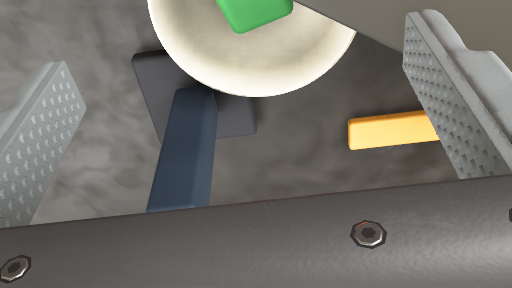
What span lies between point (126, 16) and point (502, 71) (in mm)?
278

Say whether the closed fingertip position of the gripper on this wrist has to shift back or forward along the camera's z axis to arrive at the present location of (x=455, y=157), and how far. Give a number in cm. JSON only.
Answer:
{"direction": "back", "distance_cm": 4.2}

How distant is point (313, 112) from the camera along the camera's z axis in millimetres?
381

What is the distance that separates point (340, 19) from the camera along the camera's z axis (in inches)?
7.57

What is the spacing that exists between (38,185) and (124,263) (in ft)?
0.249

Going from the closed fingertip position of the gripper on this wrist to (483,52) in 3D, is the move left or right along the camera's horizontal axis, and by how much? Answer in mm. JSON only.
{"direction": "right", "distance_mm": 65}

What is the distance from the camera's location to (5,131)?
4.68 inches

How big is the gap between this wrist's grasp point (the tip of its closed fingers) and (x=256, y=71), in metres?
0.171

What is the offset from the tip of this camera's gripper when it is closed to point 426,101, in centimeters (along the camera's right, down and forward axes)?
(5.6, 1.5, -2.2)

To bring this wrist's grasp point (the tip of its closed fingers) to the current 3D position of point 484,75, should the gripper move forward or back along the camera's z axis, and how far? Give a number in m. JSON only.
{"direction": "back", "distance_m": 0.045}

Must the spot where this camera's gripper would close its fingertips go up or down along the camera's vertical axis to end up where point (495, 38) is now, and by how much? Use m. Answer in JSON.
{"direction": "up", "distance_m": 0.022}

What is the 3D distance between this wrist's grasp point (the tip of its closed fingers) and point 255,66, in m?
0.174

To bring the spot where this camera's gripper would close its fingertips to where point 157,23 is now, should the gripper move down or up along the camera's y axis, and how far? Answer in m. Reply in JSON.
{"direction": "up", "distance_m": 0.047}

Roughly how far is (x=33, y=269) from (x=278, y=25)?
0.279 metres

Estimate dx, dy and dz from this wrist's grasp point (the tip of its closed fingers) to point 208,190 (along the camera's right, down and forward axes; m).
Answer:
(-0.023, 0.056, 0.134)

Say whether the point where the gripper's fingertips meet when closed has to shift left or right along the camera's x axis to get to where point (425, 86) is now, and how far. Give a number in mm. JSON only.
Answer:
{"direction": "right", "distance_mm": 55}

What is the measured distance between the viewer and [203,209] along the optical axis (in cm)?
6.8

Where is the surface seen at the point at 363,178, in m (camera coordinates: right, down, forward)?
(0.103, 0.033, 0.430)

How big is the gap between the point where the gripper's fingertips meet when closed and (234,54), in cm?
17.7

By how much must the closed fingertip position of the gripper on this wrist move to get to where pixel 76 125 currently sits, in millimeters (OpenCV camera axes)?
(-54, 21, 1)
